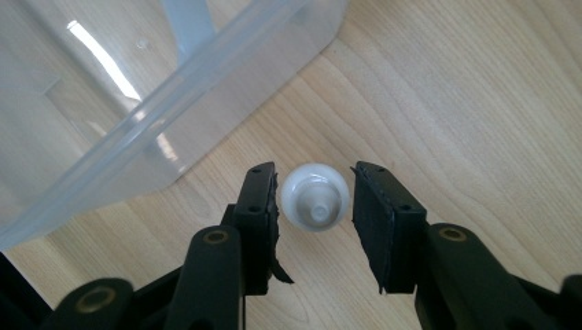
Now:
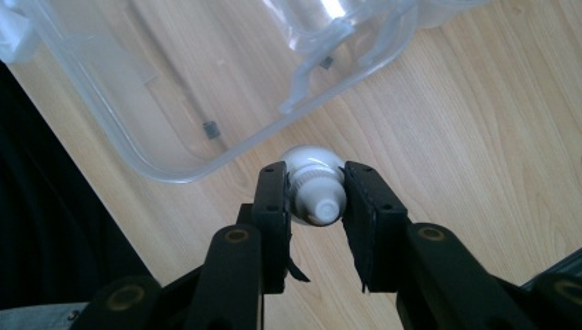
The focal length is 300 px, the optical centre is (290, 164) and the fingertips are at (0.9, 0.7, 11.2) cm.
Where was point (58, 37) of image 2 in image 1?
out of view
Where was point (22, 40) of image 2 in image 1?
out of view
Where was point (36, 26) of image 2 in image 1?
out of view
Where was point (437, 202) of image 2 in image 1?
[510, 196]
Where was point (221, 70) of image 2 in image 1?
[146, 54]
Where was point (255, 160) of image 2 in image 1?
[217, 175]
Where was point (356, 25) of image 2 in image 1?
out of view
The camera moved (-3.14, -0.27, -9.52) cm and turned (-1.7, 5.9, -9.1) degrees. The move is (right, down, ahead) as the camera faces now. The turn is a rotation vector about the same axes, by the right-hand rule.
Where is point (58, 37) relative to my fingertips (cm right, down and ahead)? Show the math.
In image 1: out of view, so can't triangulate
Estimated depth ≈ 16.5 cm
Right of the camera ≈ -12.9 cm
Down from the camera ≈ -7.1 cm
Offset = (right, down, depth) - fingertips = (-12.9, -7.1, 16.5) - (0.9, 0.7, 11.2) = (-13.8, -7.8, 5.3) cm
Would the fingertips close on that exact spot? no
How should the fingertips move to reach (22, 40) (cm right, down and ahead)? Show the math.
In image 1: out of view, so can't triangulate
Estimated depth ≈ 18.1 cm
Right of the camera ≈ -16.3 cm
Down from the camera ≈ -7.6 cm
Offset = (right, down, depth) - fingertips = (-16.3, -7.6, 18.1) - (0.9, 0.7, 11.2) = (-17.2, -8.3, 6.9) cm
Would the fingertips close on that exact spot? no
